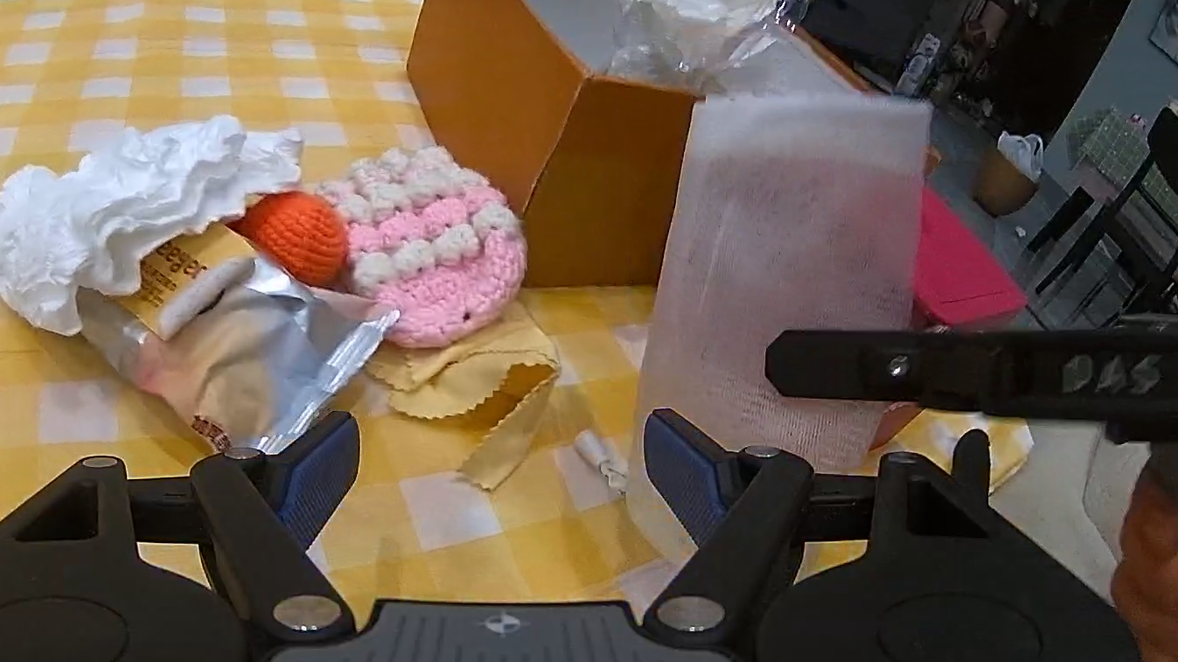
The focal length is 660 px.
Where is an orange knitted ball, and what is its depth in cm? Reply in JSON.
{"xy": [296, 230], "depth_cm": 23.5}
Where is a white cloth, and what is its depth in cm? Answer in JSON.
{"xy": [78, 230], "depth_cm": 18.1}
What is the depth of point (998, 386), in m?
0.11
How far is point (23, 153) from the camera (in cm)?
26.9
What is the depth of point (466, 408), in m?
0.24
